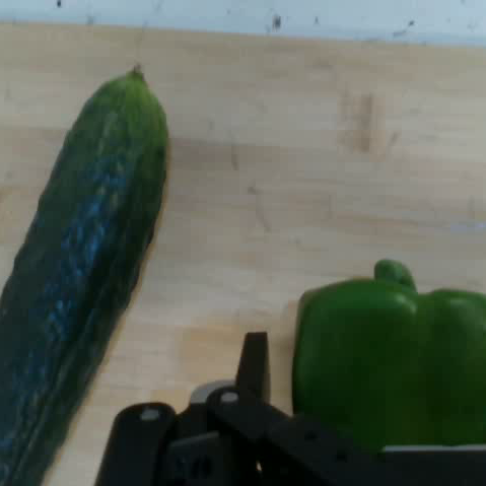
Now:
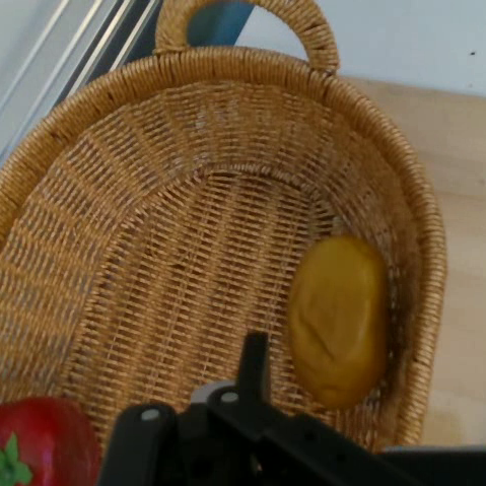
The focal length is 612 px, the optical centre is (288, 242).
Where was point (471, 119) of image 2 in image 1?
out of view
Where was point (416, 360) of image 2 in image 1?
out of view
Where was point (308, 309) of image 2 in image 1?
out of view
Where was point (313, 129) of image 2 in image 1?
out of view
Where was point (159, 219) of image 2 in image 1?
out of view
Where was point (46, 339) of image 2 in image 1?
out of view
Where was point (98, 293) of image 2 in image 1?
out of view
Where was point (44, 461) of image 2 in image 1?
out of view
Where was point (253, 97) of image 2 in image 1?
out of view
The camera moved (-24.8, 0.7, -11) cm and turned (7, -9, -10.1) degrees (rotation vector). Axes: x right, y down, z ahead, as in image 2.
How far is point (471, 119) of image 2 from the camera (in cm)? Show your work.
Match in image 1: out of view, so can't triangulate
Depth by eye ≈ 41.2 cm
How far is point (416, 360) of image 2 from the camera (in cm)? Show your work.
Match in image 1: out of view, so can't triangulate
Depth by eye ≈ 28.8 cm
